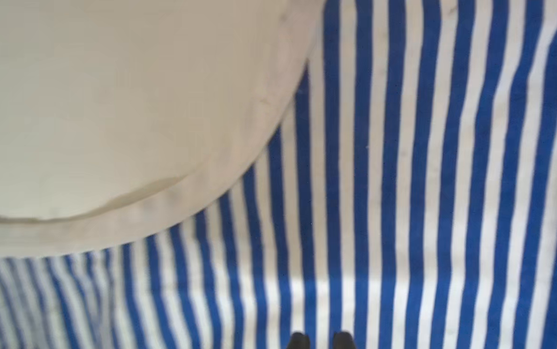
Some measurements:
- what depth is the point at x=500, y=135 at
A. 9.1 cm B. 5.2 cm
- A
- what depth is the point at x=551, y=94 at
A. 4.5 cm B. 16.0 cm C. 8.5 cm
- C
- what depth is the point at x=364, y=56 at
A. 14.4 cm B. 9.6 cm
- B
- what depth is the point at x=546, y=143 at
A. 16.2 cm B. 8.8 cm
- B
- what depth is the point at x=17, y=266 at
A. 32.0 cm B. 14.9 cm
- B
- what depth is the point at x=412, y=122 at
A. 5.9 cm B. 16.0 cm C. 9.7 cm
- C
